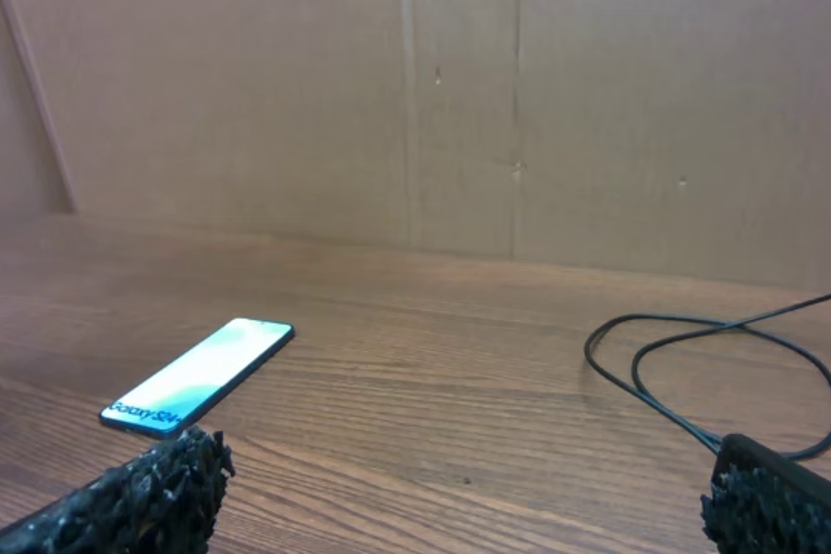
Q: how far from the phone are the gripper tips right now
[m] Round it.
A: Roughly 0.39 meters
